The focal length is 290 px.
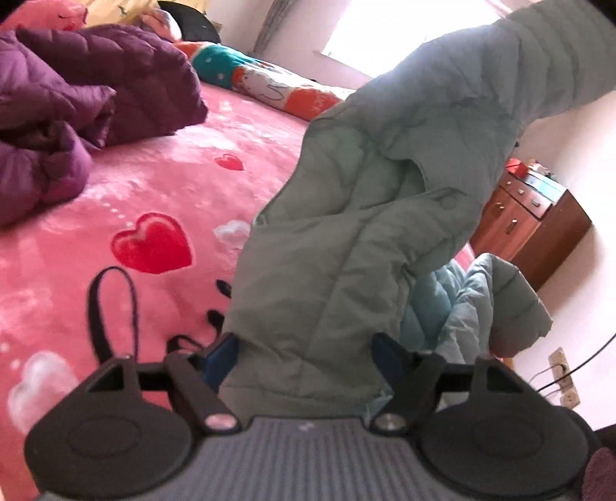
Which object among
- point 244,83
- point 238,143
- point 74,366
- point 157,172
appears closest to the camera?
point 74,366

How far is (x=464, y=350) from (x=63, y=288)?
297 mm

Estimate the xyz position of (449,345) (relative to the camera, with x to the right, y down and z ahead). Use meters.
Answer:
(0.092, 0.049, 0.166)

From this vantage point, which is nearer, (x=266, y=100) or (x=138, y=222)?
(x=138, y=222)

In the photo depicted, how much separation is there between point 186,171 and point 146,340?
0.261 metres

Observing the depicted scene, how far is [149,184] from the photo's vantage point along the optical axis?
30.0 cm

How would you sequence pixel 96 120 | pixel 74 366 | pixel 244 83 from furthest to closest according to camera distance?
pixel 244 83 → pixel 96 120 → pixel 74 366

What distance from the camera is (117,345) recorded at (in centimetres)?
15.9

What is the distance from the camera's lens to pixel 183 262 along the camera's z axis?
0.241 meters

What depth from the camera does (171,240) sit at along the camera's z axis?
25.4cm

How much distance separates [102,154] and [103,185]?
3.47 inches

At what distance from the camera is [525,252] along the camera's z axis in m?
1.149

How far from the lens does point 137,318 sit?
0.181 meters

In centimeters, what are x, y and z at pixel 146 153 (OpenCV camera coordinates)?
(-23.7, -17.1, 34.6)

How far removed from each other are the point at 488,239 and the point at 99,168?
188.9 centimetres

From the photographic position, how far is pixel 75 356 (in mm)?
133

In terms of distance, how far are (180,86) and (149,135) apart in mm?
94

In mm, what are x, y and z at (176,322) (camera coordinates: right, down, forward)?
(-100, 39, 198)

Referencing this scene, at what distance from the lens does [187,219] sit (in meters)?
0.285

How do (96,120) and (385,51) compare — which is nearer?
(96,120)

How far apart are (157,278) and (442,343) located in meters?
0.223

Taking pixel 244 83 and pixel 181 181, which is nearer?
pixel 181 181

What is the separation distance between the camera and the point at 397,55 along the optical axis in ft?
5.617
